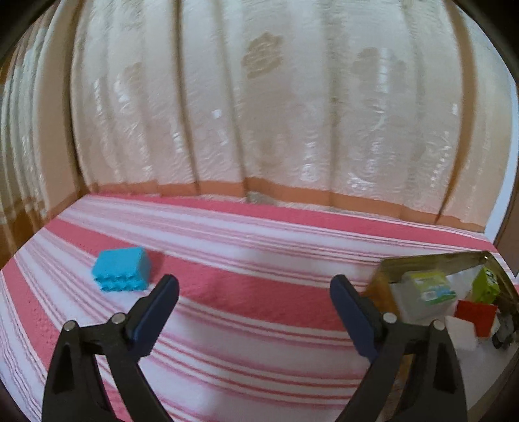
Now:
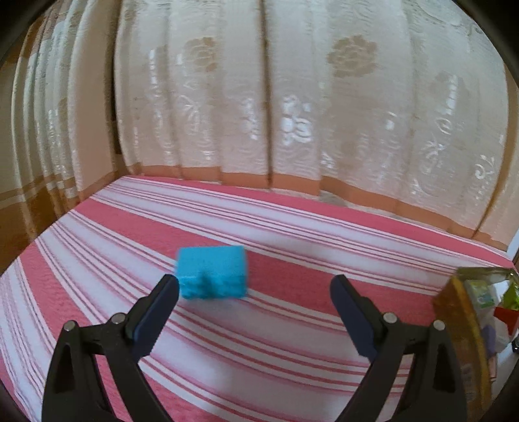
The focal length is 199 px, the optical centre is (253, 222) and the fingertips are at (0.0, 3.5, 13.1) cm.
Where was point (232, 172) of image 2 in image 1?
[166, 183]
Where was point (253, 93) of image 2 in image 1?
[171, 109]
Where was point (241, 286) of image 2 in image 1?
[137, 280]
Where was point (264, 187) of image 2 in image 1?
[195, 195]
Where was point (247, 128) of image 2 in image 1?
[170, 142]
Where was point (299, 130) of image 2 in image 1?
[212, 137]
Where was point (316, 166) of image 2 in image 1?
[234, 168]
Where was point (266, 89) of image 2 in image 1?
[183, 103]
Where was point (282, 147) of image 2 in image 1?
[200, 155]
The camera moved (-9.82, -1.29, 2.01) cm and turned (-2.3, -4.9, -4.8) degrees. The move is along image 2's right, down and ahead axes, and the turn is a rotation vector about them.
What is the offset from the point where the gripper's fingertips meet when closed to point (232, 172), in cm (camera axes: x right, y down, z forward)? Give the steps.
Match in image 1: (166, 183)
Lens distortion: too large to triangulate
Estimated depth ~ 35.9 cm
Right of the camera ~ -3.9 cm
Down from the camera ~ -9.2 cm
Offset = (right, down, depth) - fingertips = (-3.9, -9.2, 35.9) - (0.0, 3.5, 13.1) = (-3.9, -12.7, 22.8) cm
Is that point where the fingertips would close? no
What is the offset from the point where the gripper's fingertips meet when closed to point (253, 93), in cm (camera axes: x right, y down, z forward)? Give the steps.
Match in image 1: (171, 109)
Lens distortion: too large to triangulate
Estimated depth ~ 25.8 cm
Right of the camera ~ -0.1 cm
Down from the camera ~ -19.7 cm
Offset = (right, down, depth) - fingertips = (-0.1, -19.7, 25.8) - (0.0, 3.5, 13.1) = (-0.1, -23.2, 12.7) cm
Is that point where the fingertips would close? no
